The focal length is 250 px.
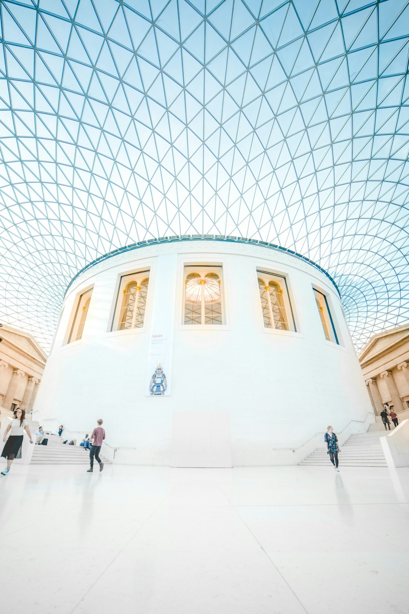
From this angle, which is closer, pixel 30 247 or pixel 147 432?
pixel 147 432

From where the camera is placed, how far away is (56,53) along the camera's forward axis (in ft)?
54.7

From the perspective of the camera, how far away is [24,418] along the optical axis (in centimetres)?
948

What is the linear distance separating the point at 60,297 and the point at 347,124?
4166cm

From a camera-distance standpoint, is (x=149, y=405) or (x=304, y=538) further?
(x=149, y=405)

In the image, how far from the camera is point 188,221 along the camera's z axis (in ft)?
85.4

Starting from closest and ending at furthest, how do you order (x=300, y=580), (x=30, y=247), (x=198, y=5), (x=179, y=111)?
(x=300, y=580) → (x=198, y=5) → (x=179, y=111) → (x=30, y=247)

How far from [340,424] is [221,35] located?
28.4m

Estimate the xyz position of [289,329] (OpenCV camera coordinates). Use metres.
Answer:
(7.61, 1.99, 22.72)

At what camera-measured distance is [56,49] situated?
16.5 meters

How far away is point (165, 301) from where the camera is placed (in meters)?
21.7

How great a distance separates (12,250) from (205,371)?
28858 millimetres

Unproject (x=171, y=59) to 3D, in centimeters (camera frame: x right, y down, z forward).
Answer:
(-227, -1685, 1733)

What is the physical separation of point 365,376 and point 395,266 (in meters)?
23.8

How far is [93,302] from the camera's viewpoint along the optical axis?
2492 centimetres

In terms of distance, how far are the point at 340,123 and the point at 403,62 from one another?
447cm

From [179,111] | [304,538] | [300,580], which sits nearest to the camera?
[300,580]

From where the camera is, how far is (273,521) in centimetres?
379

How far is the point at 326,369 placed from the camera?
21766 mm

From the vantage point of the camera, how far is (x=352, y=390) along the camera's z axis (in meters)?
23.0

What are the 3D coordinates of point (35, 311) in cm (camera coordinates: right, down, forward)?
(-2779, 77, 4184)

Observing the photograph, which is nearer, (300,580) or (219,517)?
(300,580)

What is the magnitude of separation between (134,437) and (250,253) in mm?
18512
